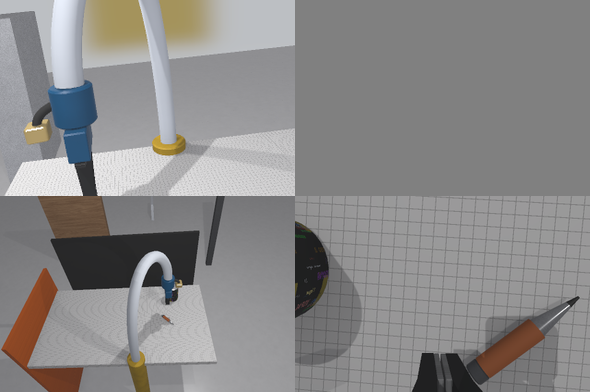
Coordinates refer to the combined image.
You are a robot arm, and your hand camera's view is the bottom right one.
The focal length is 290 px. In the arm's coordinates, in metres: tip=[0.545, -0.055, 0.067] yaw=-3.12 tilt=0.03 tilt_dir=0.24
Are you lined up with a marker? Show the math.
Marker: pixel (516, 343)
Spot straight below the gripper: (434, 327)
Offset right in the image ≈ 0.054 m
Offset up in the image ≈ -0.005 m
Image right, in the arm's axes = (cos(yaw), sin(yaw)) = (cos(-3.12), sin(-3.12)) = (-1.000, -0.022)
Image up, in the arm's axes = (-sin(yaw), cos(yaw)) = (0.022, -1.000)
Move = offset right × image right + offset up × image up = 0.054 × (-1.000, -0.022) + (-0.005) × (0.022, -1.000) = (-0.054, 0.004) m
Target = tip + move = (0.545, -0.055) + (-0.054, 0.004) = (0.491, -0.051) m
Distance to move = √((-0.054)² + 0.004²) = 0.054 m
Lined up (within 0.02 m)? 0.054 ≥ 0.02, so no
